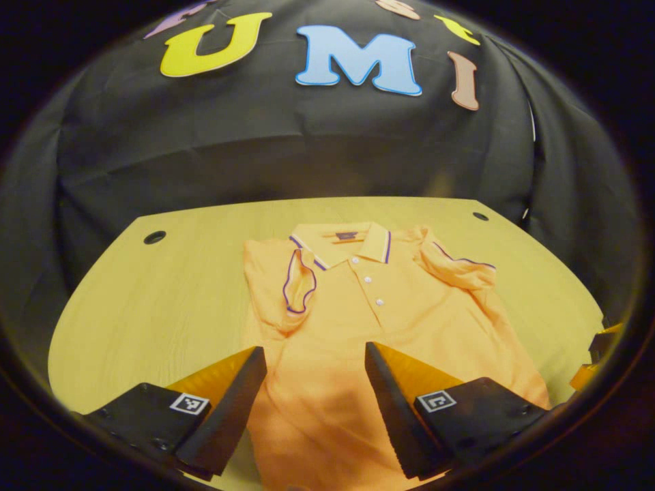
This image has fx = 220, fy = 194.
range the spot at [317, 142] to the spot at [443, 216] (centimetres):
40
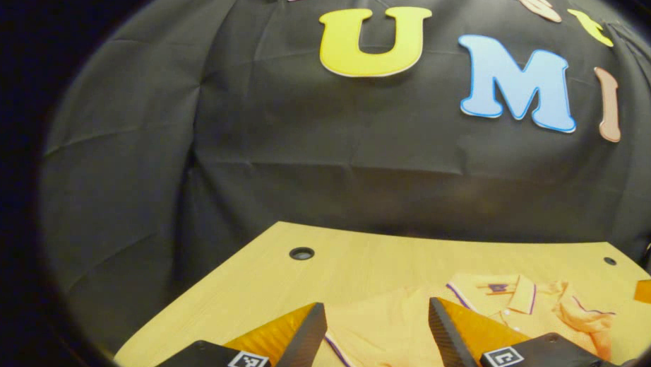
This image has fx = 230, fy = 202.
range the spot at [513, 312] to the spot at [334, 345] (centimetres):
29
